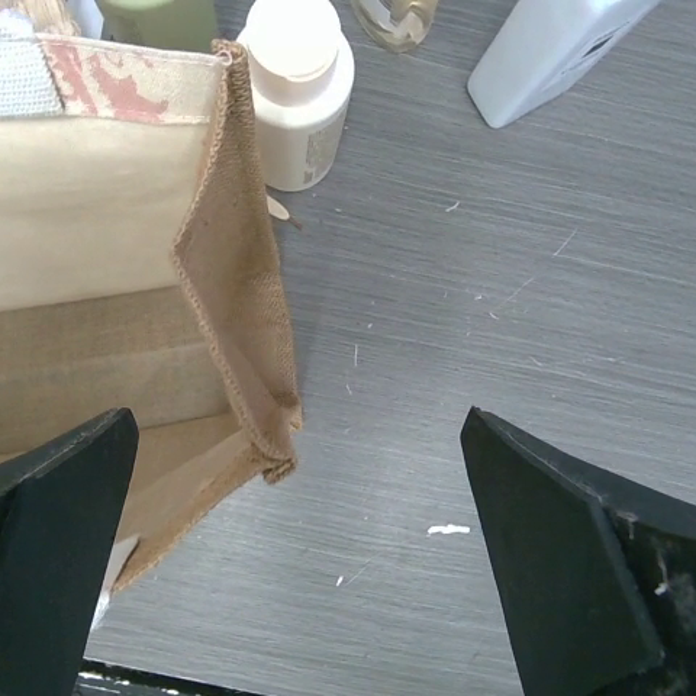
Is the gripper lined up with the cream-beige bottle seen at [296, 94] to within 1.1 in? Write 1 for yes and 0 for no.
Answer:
1
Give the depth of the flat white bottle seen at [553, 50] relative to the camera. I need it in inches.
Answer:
12.9
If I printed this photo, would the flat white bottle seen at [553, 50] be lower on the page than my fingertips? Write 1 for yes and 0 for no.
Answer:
0
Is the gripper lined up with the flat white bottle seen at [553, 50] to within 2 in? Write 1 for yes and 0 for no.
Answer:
0
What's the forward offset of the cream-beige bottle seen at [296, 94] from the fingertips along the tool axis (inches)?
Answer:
8.3
